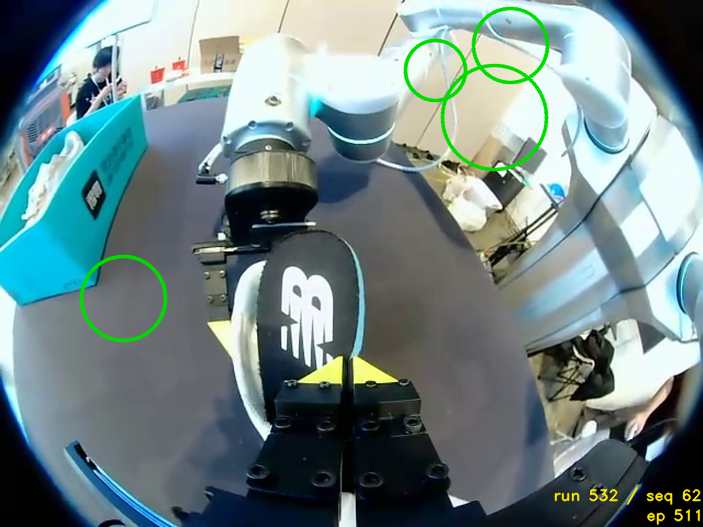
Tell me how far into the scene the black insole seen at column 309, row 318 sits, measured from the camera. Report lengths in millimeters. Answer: 117 millimeters
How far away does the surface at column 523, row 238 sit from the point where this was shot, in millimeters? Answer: 1029 millimeters
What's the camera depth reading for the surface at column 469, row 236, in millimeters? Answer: 1821 millimeters
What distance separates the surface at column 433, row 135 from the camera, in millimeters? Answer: 2103 millimeters
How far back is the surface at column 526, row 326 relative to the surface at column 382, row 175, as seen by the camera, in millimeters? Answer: 94 millimeters
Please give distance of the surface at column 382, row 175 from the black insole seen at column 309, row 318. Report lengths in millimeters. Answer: 416 millimeters
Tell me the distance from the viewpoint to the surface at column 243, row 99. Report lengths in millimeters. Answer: 166 millimeters
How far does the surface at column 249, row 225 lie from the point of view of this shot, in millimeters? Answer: 174 millimeters
